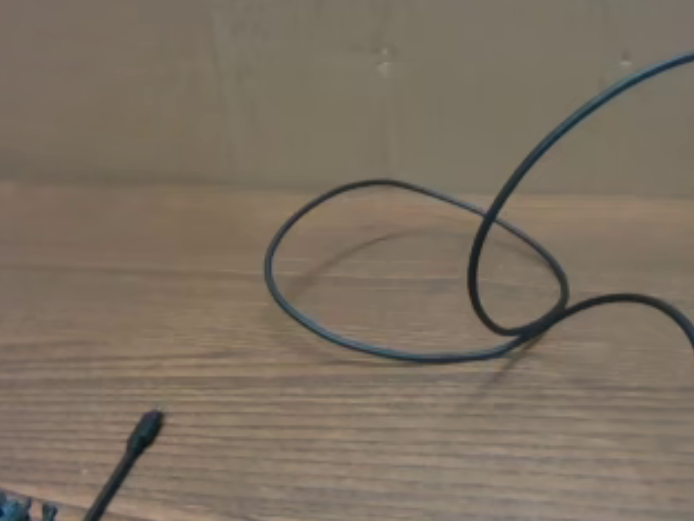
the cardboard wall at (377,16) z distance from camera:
0.583 m
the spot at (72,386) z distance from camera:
0.433 m
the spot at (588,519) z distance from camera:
0.298 m
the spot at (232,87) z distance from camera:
0.654 m
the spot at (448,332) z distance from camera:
0.437 m
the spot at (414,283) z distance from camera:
0.492 m
